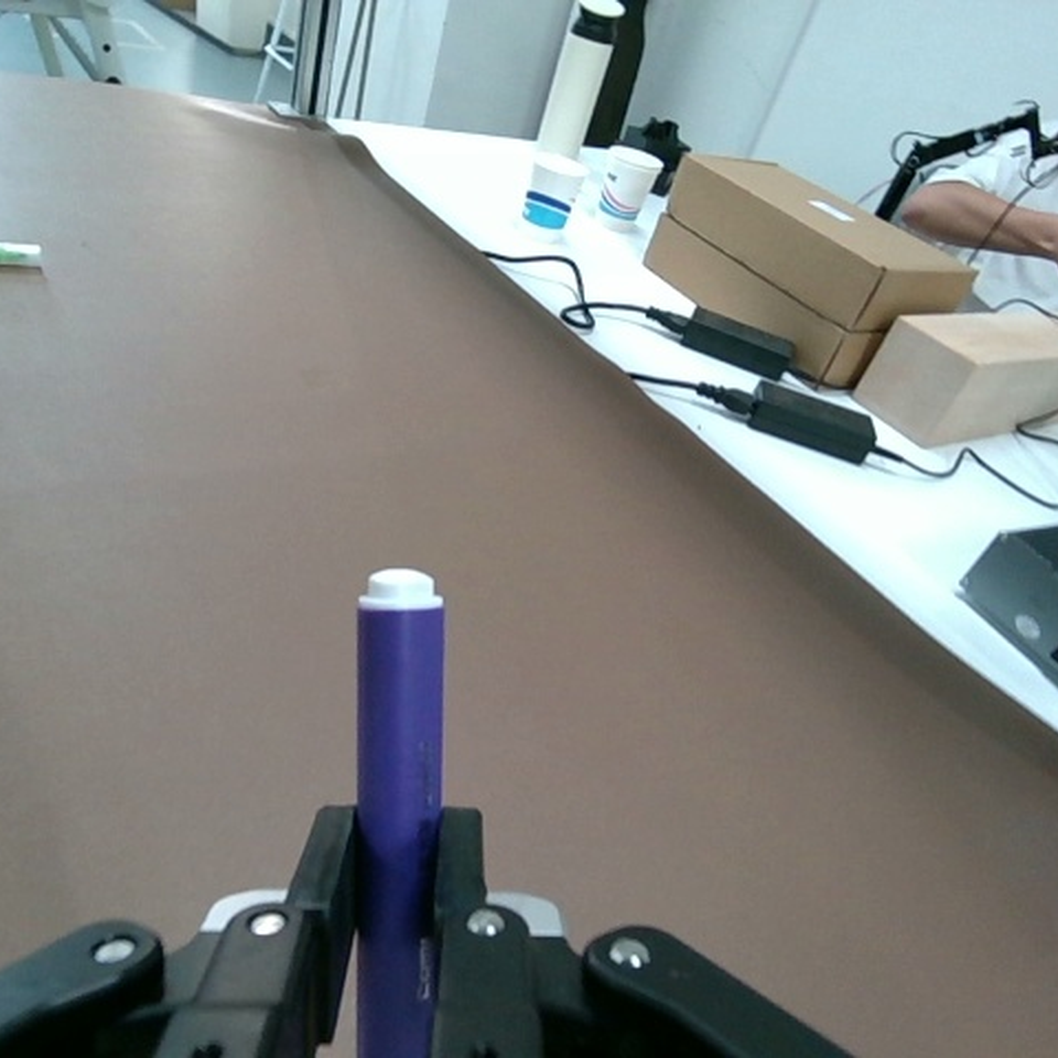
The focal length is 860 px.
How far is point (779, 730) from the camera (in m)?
0.45
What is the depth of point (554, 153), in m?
1.07
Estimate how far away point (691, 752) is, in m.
0.43
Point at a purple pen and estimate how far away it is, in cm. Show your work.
Location: (402, 611)
Edges: (358, 813), (439, 813)
Size in the image = 439 - 358 = 81 px
Physical size: about 1.5 cm
Distance from the camera = focal length * physical size / size in the image = 860 * 1.5 / 81 = 15.9 cm
